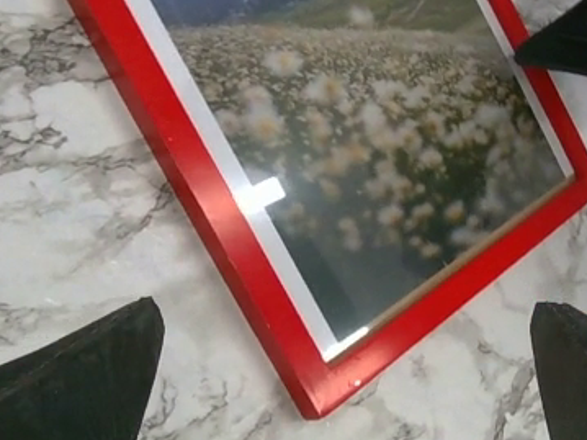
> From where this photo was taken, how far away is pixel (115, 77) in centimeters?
The camera is 35.9 centimeters from pixel (115, 77).
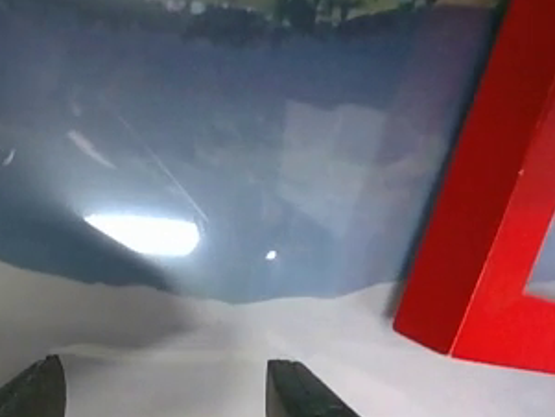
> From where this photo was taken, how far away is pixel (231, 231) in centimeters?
The camera is 16.7 centimeters from pixel (231, 231).
